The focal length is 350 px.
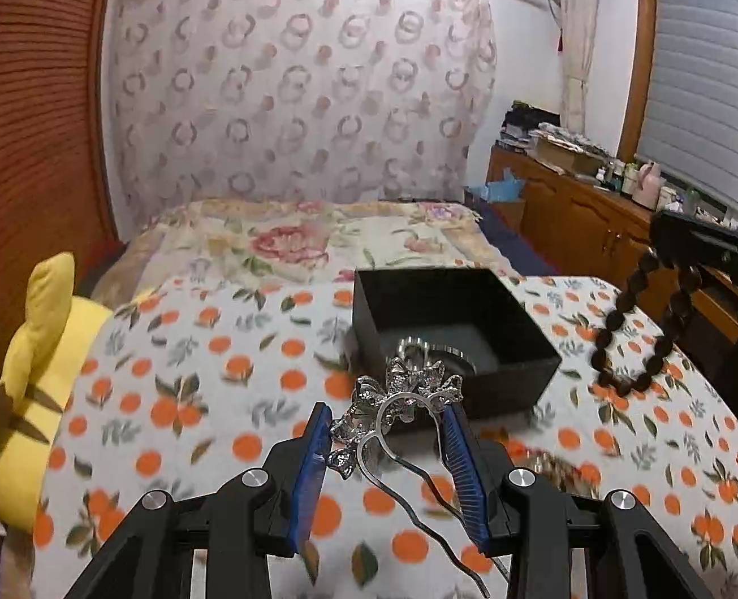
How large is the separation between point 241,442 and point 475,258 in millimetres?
998

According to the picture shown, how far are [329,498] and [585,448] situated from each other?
0.640 ft

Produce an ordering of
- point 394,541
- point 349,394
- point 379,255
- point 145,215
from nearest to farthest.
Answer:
point 394,541 < point 349,394 < point 379,255 < point 145,215

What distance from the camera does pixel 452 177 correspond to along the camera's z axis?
2144 mm

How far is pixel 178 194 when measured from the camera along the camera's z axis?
5.932ft

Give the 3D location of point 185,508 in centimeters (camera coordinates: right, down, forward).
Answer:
(-4.6, 5.0, 6.6)

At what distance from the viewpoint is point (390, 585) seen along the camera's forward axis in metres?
0.14

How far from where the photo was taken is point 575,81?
1556 mm

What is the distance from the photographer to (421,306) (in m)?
0.32

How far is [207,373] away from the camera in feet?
0.84

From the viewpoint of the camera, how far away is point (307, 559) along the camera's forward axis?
14.8 cm

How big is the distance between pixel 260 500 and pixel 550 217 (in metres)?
1.94

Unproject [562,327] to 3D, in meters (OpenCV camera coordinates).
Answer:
(0.215, 0.028, 0.344)

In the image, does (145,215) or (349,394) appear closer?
(349,394)

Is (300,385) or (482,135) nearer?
(300,385)

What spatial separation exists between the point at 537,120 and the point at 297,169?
1.49 m

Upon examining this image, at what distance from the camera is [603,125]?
5.119 feet

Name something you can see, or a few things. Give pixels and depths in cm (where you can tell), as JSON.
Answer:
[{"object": "wooden dresser", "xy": [587, 224], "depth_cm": 141.7}, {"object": "cloth", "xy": [191, 420], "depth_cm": 21.7}, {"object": "yellow plush toy", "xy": [40, 388]}, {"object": "open black box", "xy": [503, 358]}, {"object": "silver hair comb", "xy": [400, 398], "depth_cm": 12.7}]
